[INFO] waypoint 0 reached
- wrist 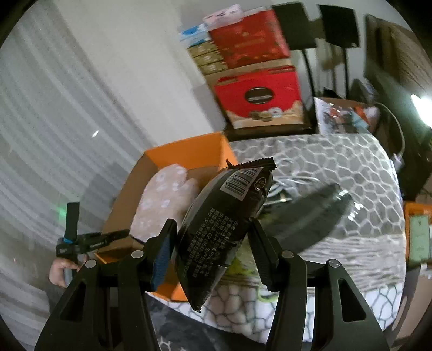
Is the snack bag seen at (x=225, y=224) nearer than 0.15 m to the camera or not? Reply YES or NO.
YES
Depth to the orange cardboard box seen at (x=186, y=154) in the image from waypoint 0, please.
0.393 m
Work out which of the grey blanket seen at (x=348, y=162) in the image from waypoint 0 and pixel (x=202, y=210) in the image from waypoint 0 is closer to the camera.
pixel (x=202, y=210) in the image from waypoint 0
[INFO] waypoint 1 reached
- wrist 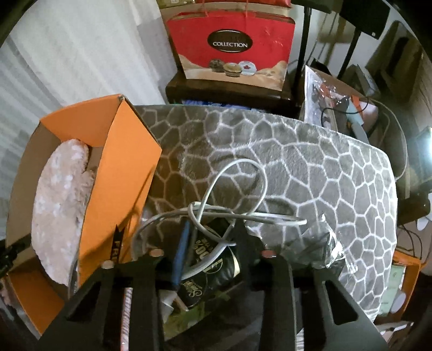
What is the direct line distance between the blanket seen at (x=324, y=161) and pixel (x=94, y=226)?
0.235 m
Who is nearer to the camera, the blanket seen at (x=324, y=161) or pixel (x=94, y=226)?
pixel (x=94, y=226)
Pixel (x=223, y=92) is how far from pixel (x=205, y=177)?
0.410 m
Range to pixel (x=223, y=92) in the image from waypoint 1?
0.481 m
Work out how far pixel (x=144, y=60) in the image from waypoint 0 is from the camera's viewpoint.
0.384 m
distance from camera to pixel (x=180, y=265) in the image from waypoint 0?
0.095 m
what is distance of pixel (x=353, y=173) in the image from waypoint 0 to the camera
0.236 m
